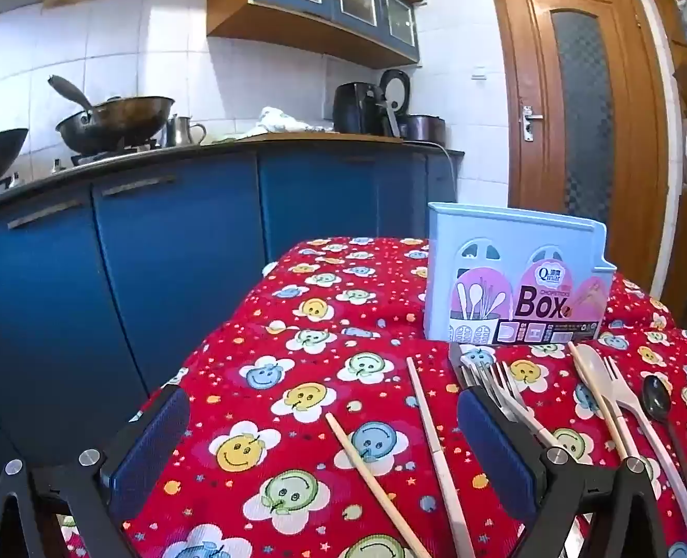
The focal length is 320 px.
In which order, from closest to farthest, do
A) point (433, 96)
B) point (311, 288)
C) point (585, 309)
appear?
1. point (585, 309)
2. point (311, 288)
3. point (433, 96)

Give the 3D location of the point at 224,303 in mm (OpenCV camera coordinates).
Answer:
(-275, 56, 706)

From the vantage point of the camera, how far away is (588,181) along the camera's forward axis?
1.131m

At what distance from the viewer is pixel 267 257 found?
77.8cm

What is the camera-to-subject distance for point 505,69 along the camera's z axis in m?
1.191

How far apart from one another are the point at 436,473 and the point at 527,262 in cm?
17.4

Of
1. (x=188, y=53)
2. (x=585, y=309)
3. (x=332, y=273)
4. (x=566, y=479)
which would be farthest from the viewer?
(x=188, y=53)

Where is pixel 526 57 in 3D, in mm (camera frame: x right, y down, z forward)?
(903, -1085, 1091)

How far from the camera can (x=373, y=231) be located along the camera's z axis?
1090mm

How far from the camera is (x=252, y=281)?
75.5 centimetres

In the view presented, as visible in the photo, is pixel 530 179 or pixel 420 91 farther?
pixel 420 91

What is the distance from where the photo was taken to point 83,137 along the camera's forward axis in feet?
1.644

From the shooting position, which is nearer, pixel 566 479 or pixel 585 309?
pixel 566 479

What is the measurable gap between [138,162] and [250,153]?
0.859ft

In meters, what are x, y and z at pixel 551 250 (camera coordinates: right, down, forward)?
(0.168, -0.025, 0.219)

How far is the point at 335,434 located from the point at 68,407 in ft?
2.093

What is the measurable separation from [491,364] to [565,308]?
0.098 m

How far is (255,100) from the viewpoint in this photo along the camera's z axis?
114.8 centimetres

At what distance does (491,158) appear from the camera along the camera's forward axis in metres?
1.441

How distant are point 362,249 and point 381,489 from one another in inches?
16.13

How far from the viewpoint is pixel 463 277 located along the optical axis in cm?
23.7

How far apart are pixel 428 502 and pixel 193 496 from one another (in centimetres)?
11.7

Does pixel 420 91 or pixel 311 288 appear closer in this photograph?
pixel 311 288
